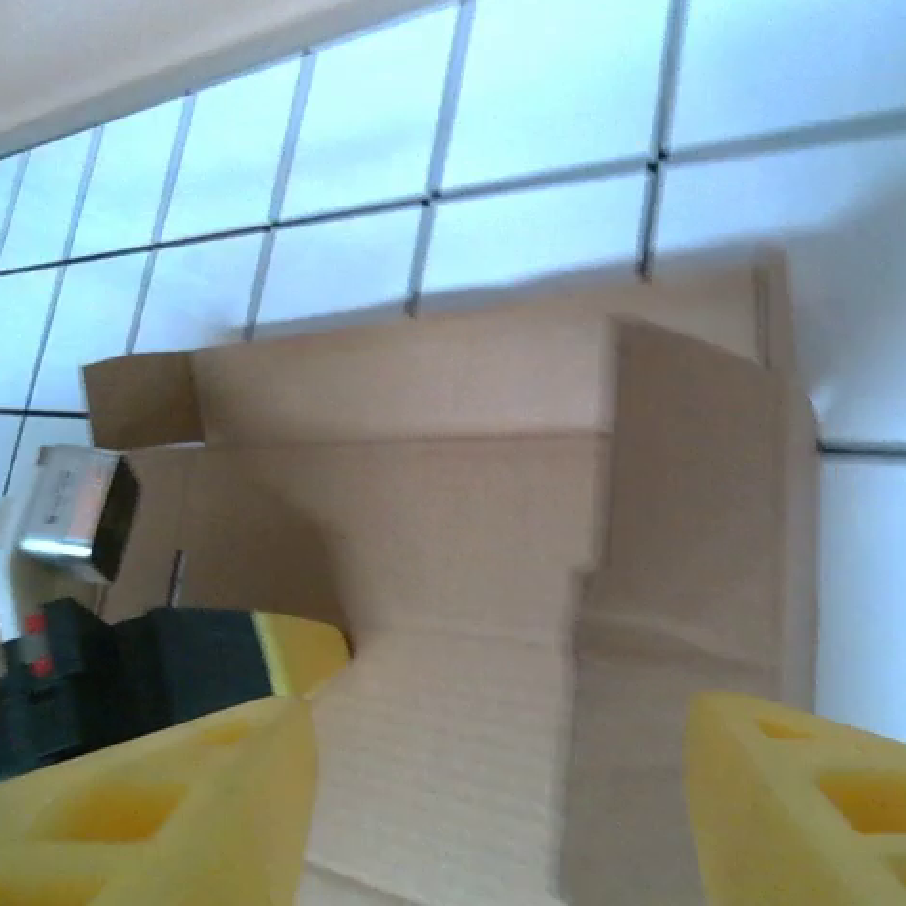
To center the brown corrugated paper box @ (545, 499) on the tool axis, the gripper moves 2 centimeters right and 6 centimeters down.
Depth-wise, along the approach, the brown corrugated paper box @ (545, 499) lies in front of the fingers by 16 centimeters.
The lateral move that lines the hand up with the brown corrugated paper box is 2 centimeters right.
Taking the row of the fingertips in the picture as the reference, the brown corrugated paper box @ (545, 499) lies above it.
